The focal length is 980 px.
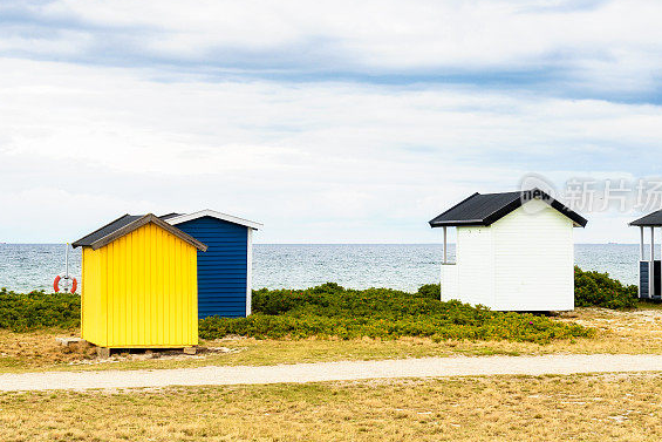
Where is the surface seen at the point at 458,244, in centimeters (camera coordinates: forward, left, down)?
(3105, -404, 74)

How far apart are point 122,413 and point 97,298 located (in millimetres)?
7254

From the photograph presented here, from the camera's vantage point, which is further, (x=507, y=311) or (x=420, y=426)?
(x=507, y=311)

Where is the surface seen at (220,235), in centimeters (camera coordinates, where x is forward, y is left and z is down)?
(2762, 312, 40)

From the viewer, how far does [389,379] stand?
15744 millimetres

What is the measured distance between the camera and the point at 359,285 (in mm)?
74591

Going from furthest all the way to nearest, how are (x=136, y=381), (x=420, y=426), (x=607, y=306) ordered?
(x=607, y=306), (x=136, y=381), (x=420, y=426)

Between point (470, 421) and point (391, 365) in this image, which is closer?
point (470, 421)

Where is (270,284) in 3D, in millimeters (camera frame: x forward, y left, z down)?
(75268, 4692, 4866)

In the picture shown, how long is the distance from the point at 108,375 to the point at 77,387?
54.1 inches

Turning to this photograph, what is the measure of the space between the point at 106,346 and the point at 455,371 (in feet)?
23.9

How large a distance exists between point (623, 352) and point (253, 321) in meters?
9.00

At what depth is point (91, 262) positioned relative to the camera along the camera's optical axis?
67.5ft

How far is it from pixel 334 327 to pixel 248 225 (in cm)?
551

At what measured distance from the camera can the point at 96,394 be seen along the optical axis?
46.9 feet

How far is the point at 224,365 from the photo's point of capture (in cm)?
1773

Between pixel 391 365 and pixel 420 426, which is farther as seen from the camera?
pixel 391 365

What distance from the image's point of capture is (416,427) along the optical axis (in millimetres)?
12718

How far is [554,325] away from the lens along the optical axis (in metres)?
24.2

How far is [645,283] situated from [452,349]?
751 inches

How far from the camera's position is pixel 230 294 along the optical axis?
2764cm

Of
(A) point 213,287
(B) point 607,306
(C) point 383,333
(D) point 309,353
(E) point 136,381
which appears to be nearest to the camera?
(E) point 136,381

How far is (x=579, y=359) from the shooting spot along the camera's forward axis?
60.3 ft
